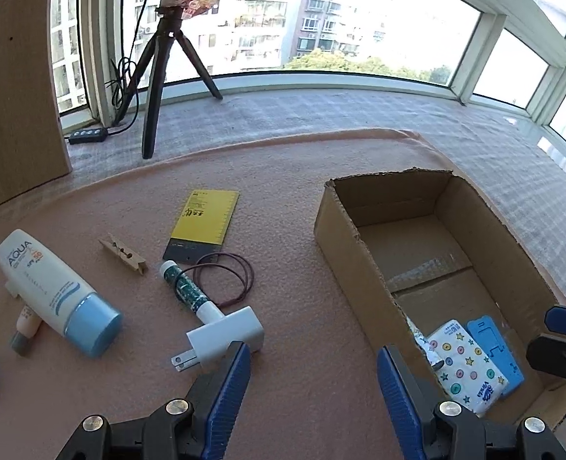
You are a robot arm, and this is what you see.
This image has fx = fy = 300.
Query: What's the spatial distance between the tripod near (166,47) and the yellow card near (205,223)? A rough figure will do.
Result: 24 cm
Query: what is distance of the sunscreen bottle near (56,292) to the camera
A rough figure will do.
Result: 18 cm
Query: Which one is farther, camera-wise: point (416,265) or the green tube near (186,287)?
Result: point (416,265)
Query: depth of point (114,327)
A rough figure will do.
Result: 19 cm
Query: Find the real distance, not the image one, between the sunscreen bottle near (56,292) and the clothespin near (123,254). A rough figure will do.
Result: 7 cm
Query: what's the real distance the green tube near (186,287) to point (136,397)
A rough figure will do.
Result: 9 cm
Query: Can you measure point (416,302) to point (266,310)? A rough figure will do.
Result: 13 cm
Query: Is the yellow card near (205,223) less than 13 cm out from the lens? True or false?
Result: false
